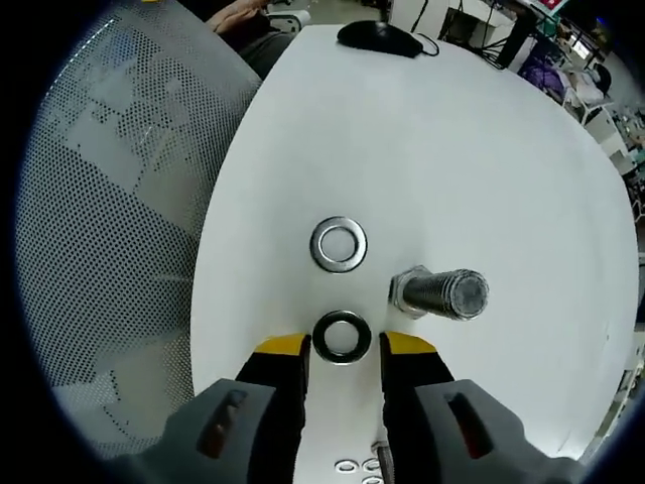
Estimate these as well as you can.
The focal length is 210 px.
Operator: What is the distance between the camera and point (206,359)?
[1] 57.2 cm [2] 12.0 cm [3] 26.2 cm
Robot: [2] 12.0 cm
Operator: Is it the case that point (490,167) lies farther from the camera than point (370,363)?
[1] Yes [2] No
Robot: [1] Yes
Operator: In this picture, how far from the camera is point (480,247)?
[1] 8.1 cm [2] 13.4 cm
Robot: [2] 13.4 cm
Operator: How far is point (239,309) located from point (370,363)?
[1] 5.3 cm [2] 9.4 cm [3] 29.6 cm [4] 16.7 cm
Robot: [2] 9.4 cm
